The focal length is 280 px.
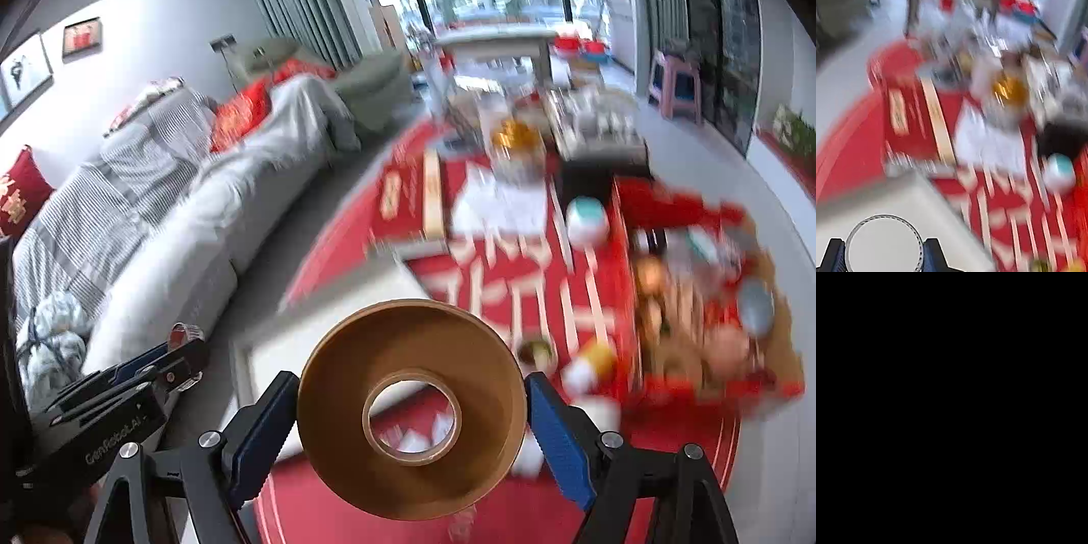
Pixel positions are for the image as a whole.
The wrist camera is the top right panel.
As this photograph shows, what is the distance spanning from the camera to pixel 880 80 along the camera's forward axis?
0.625 meters

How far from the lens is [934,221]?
1.306 ft

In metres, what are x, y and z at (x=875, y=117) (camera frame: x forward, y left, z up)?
(0.553, 0.153, 0.038)

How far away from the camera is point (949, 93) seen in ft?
2.244

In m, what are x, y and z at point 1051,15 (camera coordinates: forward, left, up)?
(3.344, -1.385, 1.598)

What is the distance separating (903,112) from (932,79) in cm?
20.1

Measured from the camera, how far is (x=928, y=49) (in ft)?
3.010

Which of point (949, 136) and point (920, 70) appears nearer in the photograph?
point (949, 136)

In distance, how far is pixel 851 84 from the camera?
1425 millimetres

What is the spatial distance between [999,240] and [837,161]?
0.961ft

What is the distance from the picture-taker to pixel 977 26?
74.9 centimetres

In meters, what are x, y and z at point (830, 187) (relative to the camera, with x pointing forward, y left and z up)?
(0.399, 0.186, -0.078)

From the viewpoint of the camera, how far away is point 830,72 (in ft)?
4.828

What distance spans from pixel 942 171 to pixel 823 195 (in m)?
0.197

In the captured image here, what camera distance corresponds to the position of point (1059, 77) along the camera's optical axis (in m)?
0.634

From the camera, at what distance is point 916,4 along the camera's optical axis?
184.7cm

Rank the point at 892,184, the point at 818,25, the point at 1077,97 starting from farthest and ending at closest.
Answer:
1. the point at 818,25
2. the point at 1077,97
3. the point at 892,184

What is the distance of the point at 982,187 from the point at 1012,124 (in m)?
0.185

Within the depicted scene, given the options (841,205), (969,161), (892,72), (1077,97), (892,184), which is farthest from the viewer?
(892,72)

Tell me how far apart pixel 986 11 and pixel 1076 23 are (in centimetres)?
112.3

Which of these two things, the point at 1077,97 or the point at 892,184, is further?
the point at 1077,97

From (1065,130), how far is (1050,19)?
345.3cm

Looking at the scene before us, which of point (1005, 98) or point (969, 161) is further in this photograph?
point (1005, 98)
